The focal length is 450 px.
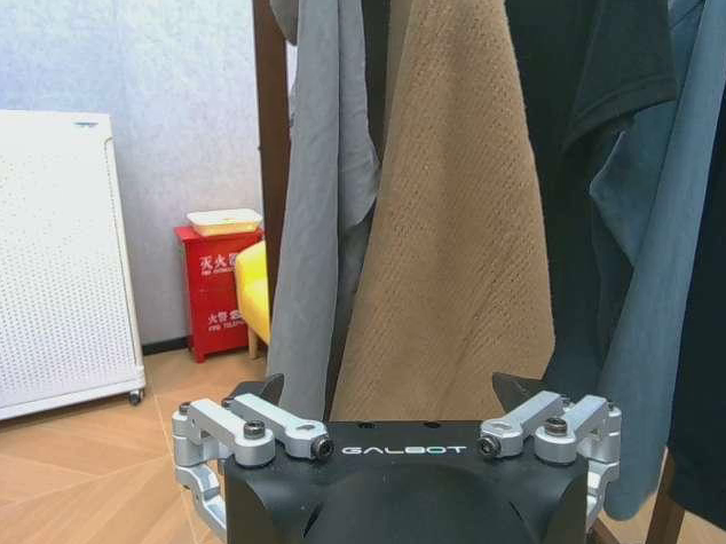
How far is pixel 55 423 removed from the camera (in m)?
1.535

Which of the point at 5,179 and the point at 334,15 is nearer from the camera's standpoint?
the point at 334,15

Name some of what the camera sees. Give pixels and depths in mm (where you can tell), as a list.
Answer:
- tan coat (456, 227)
- red box (215, 290): 1942 mm

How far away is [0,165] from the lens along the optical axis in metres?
1.275

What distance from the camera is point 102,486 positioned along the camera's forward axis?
1253 millimetres

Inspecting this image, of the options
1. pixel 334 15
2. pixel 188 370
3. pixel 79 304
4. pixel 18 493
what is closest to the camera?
pixel 334 15

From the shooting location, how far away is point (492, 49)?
0.952ft

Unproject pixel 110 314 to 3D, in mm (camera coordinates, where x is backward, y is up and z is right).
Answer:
(-1569, -148, -882)

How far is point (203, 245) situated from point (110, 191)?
46.8 cm

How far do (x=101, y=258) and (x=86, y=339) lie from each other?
0.967 feet

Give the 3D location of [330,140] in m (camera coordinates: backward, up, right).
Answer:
(-0.296, 0.086, -0.021)

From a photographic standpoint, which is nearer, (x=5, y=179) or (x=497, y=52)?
(x=497, y=52)

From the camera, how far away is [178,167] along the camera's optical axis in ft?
6.423

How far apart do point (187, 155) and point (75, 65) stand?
19.42 inches

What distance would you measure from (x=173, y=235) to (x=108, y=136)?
0.665m

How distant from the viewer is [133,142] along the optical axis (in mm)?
1844

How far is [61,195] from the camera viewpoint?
1.380m

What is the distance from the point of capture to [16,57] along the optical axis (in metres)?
1.590
